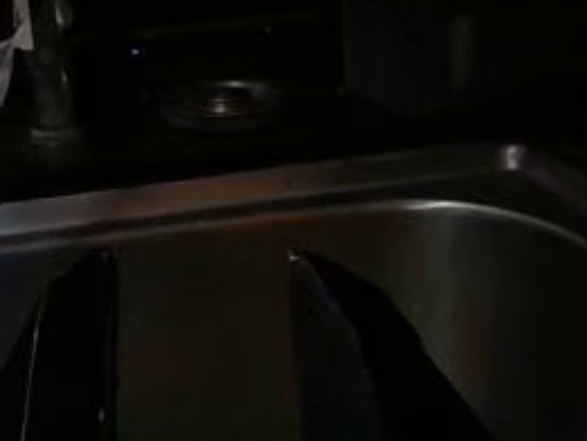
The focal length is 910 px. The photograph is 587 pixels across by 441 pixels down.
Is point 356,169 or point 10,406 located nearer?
point 10,406

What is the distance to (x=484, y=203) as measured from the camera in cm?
50.7

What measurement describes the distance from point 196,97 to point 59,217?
0.124 m

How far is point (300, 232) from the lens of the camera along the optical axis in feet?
1.646

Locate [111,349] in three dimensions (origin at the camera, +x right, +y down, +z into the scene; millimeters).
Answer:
(-17, 12, 86)

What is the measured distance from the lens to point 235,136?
0.536 metres

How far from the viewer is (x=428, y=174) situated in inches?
20.92

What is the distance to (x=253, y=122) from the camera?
0.542 metres

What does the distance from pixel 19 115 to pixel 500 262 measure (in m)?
0.290

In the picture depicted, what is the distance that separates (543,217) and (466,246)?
4.2cm

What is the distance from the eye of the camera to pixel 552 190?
20.16 inches

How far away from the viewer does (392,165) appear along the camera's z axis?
1.740 feet

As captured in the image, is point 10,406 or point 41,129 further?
point 41,129

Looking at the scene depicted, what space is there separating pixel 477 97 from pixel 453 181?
60 mm

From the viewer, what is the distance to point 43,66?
1.597 ft

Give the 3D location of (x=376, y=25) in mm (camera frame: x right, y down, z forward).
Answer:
(48, -116, 545)

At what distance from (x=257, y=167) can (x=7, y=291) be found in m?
0.154

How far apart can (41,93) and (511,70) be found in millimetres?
274

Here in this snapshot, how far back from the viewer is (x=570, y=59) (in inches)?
22.24

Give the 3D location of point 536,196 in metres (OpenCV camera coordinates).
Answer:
(0.125, -0.014, 0.508)
